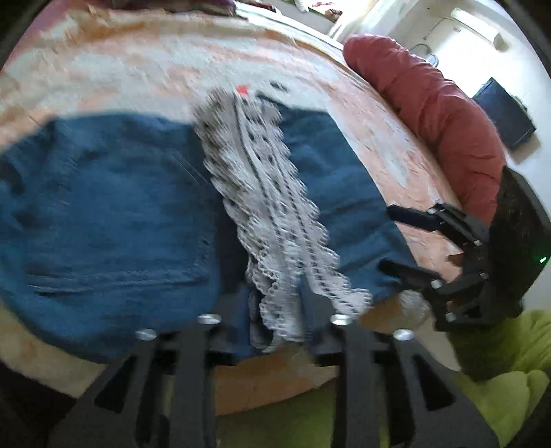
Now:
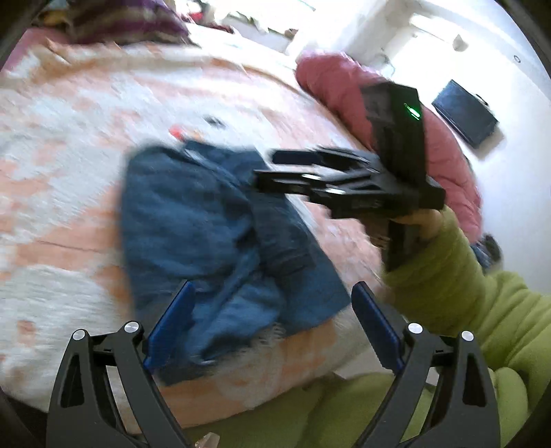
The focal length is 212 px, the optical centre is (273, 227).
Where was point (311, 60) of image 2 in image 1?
[361, 43]
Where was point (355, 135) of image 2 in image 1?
[404, 121]
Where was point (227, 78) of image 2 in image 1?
[280, 49]
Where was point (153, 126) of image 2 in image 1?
[217, 83]
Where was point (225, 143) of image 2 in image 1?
[295, 104]
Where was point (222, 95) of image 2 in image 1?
[281, 64]
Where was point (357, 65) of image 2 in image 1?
[407, 52]
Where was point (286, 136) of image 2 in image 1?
[346, 112]
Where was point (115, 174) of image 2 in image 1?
[181, 120]
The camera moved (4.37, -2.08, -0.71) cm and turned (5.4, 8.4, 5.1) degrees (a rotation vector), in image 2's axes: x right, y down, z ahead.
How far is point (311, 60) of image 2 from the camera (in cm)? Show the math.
Same point in image 1: (361, 43)
Lens distortion: too large to triangulate
Estimated depth ≈ 68.2 cm
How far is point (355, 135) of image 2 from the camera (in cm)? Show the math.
Same point in image 1: (404, 121)
Lens distortion: too large to triangulate
Estimated depth ≈ 69.1 cm
